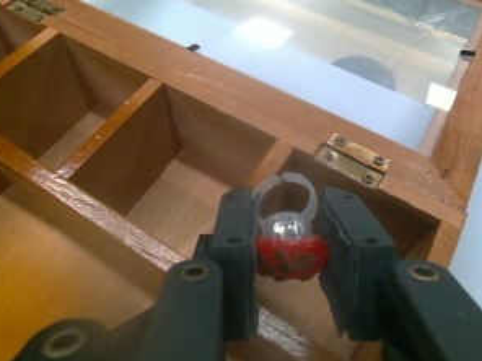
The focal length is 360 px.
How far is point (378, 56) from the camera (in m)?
0.22
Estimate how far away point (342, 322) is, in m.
0.08
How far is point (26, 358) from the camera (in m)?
0.05
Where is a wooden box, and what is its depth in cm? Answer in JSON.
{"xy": [18, 179], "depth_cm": 13.9}
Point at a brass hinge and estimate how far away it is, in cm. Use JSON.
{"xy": [341, 155], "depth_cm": 13.3}
